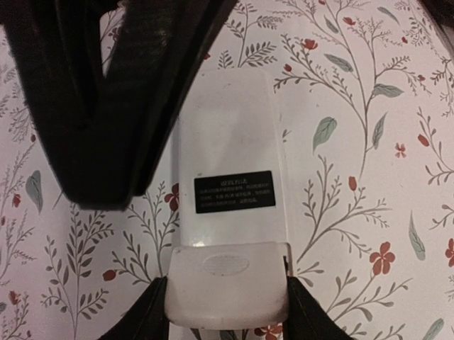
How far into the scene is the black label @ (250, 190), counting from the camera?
About 0.111 m

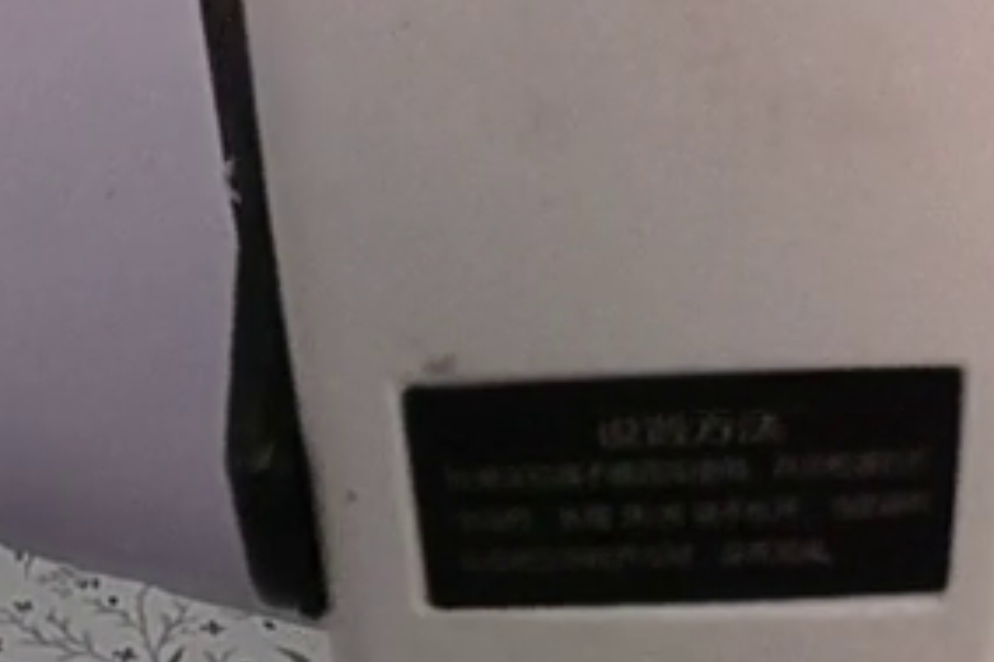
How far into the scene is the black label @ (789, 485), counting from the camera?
About 0.077 m

